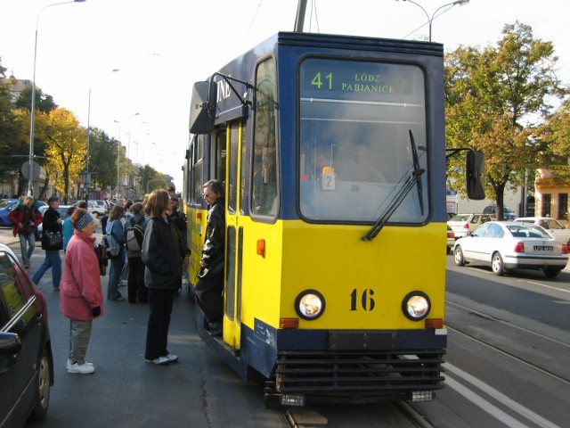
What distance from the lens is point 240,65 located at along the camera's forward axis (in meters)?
5.78

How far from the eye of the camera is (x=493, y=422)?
17.0 feet

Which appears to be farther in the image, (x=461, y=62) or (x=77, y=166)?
(x=77, y=166)

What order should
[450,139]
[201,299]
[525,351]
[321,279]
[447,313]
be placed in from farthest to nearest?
[450,139], [447,313], [525,351], [201,299], [321,279]

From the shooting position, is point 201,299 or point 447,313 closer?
point 201,299

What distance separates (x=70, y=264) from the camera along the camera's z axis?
240 inches

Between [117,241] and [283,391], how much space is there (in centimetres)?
701

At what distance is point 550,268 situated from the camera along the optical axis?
17.3 metres

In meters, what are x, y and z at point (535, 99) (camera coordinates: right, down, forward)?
(11.98, -5.47, 29.88)

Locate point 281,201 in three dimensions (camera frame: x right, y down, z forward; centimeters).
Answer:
(-2, -10, 476)

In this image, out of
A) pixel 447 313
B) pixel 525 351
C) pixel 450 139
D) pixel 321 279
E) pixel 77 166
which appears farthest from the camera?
pixel 77 166

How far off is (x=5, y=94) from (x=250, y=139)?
46.0 m

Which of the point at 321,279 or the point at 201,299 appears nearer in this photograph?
the point at 321,279

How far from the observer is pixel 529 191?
152 ft

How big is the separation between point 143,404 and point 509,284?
1195cm

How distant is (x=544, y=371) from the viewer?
277 inches

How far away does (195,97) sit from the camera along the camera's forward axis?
20.6ft

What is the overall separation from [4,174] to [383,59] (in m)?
57.4

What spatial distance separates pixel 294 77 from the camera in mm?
4875

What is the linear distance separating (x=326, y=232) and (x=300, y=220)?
218mm

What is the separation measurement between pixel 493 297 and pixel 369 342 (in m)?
9.02

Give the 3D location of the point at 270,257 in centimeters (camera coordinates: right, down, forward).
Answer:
(-11, 34, 486)

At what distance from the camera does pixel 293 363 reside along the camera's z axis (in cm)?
462
